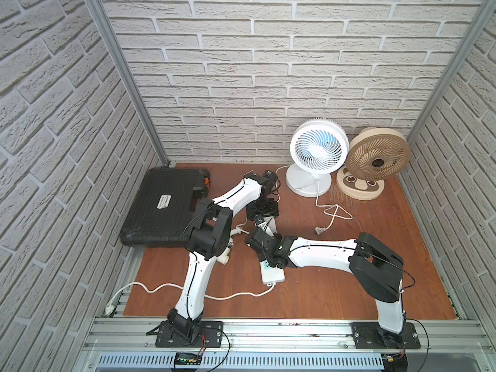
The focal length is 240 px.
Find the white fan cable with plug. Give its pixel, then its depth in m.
(335, 211), 0.926 m
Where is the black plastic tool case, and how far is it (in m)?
(167, 202), 0.982 m
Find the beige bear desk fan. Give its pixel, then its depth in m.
(375, 155), 0.919 m
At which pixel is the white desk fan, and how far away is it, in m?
(318, 147), 0.905 m
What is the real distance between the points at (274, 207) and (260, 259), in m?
0.202
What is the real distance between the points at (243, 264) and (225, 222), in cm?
38.7
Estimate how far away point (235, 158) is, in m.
1.249
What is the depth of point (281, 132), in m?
1.127
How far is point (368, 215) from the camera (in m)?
1.038
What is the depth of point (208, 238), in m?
0.591
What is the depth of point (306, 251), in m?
0.598
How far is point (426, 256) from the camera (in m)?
0.928
